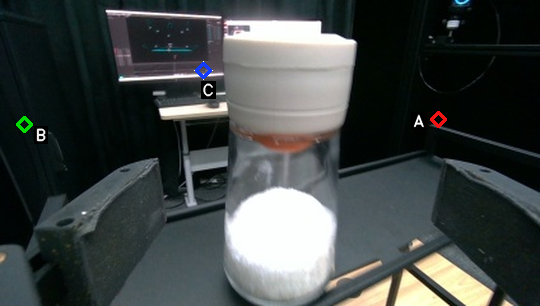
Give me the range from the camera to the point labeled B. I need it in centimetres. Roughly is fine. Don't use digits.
One hundred nineteen centimetres.
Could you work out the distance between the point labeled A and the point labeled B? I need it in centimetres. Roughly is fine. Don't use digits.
One hundred eighty-eight centimetres.
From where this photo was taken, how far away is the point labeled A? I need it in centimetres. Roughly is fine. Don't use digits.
One hundred thirty-three centimetres.
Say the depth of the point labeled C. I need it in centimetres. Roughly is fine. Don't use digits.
One hundred ninety-four centimetres.
